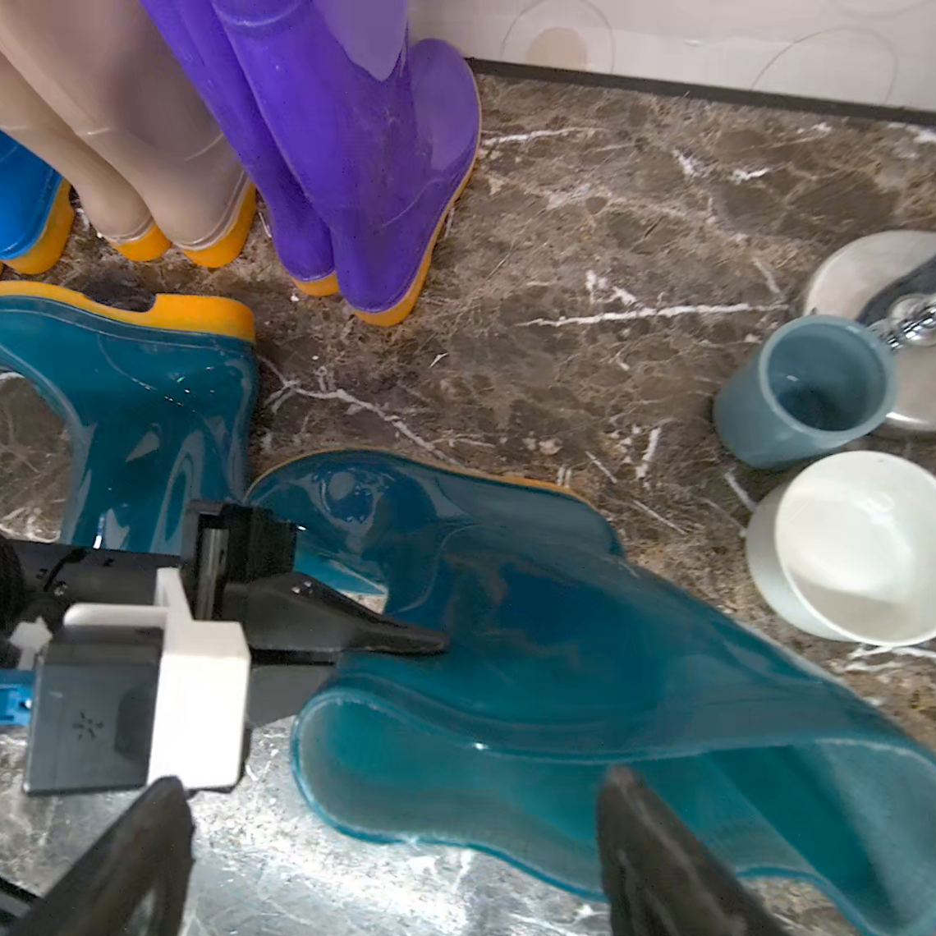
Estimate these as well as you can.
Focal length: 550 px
[request] Is the white bowl @ (x=868, y=556) rightward of where the gripper currently is? Write 1 for yes and 0 for no.
[reply] 1
[request] I need to line up with the grey-blue cup @ (x=810, y=392). How far sideways (centimeters)? Just the number. Count left as positive.
[reply] -28.2
[request] What's the distance to the white bowl @ (x=868, y=556) from the camera position (centimeters)? Just the number.
[reply] 36.3
[request] What's the forward offset of the grey-blue cup @ (x=810, y=392) from the fingertips along the tool axis (centimeters)? Just the number.
[reply] 30.2
